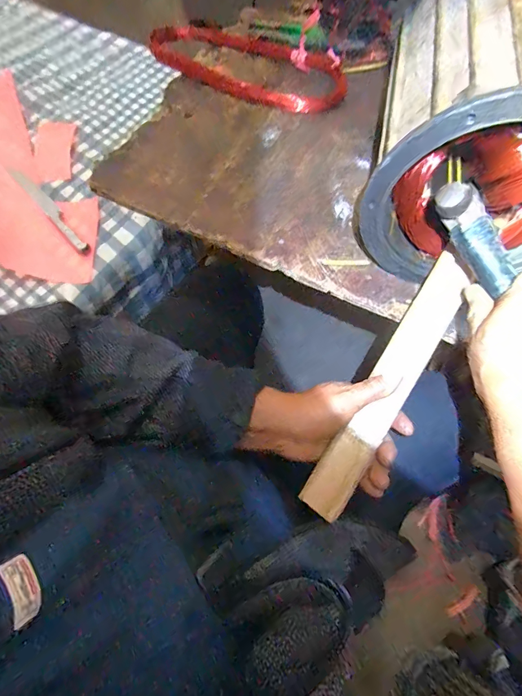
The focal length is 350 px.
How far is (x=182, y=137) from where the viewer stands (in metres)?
0.52

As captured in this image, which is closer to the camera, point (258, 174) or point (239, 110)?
point (258, 174)

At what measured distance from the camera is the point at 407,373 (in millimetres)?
367

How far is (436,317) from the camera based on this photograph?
1.218ft

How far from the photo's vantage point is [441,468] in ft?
1.39

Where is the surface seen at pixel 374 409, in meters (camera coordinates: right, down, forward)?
(0.119, 0.064, 0.373)

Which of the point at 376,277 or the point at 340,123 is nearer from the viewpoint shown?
the point at 376,277

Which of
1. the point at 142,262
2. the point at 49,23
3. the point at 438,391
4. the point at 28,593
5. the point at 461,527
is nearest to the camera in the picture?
the point at 28,593

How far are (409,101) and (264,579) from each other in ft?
1.49

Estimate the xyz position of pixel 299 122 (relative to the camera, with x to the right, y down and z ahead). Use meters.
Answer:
(0.060, -0.348, 0.547)

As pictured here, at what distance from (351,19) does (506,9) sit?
0.35 meters

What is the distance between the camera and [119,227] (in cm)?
71.5

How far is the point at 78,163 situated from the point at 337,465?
2.665ft

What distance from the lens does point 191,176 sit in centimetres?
48.7

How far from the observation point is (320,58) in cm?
58.1

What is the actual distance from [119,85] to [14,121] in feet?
0.84

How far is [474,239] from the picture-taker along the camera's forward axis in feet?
1.02

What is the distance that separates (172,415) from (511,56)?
1.331 ft

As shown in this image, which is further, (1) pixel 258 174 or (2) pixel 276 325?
(2) pixel 276 325

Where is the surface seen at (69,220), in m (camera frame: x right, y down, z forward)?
(-0.381, -0.254, 0.707)

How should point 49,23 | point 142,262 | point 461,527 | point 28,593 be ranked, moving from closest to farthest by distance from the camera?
1. point 28,593
2. point 461,527
3. point 142,262
4. point 49,23

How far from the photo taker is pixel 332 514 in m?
0.36

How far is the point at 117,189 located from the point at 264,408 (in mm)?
361
